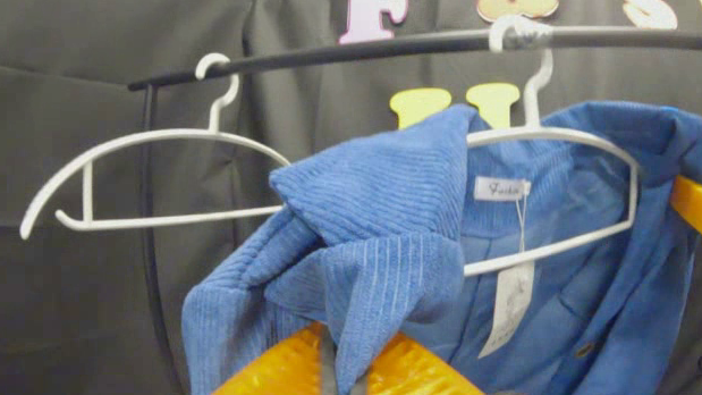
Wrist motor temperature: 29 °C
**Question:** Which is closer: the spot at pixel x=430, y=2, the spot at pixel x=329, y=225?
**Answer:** the spot at pixel x=329, y=225

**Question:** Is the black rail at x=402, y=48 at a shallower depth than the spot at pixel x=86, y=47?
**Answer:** yes

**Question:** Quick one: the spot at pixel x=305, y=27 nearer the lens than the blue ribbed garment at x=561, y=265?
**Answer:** no

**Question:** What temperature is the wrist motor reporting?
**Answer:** 29 °C

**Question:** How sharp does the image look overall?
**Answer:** Somewhat soft and slightly blurry

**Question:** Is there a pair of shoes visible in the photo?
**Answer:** No, there are no shoes in view.

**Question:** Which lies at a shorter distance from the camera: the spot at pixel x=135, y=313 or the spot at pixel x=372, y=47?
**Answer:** the spot at pixel x=372, y=47

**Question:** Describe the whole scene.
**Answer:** Two white hangers hang from a dark rail in front of a dark cloth backdrop with colourful letter shapes on it. The left hanger is empty, while a blue corduroy-like garment with a white tag is partly on the right one. Orange gripper fingers reach in from the bottom, by the garment, and another orange piece shows at the right edge.

